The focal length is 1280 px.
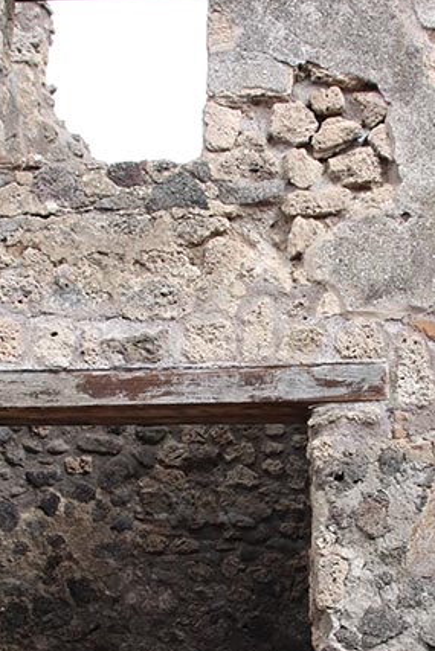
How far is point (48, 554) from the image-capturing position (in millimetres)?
6943

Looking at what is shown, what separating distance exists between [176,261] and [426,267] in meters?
0.80

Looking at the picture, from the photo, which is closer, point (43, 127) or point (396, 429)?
point (396, 429)

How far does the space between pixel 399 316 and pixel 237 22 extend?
1116 mm

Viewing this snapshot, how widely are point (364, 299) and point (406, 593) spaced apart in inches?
37.0

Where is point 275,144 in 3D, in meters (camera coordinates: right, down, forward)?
(0.19, -0.58, 4.23)

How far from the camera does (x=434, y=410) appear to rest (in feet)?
13.1

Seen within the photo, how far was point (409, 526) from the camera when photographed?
3.89 metres

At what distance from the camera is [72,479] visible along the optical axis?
7060 mm

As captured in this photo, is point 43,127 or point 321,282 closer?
point 321,282

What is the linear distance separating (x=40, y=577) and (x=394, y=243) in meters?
3.57

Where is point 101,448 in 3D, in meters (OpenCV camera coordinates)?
(-0.64, 0.69, 7.10)

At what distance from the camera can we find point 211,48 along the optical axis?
4301 mm

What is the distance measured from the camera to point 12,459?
7.11 metres

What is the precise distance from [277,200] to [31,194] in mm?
793

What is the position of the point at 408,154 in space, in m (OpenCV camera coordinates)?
(0.62, -0.55, 4.19)

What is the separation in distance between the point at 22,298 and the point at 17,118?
89 centimetres

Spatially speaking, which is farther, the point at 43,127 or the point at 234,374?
the point at 43,127

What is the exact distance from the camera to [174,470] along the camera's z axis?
7.02 meters

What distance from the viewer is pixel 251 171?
13.8 feet

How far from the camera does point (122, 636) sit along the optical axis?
6779mm
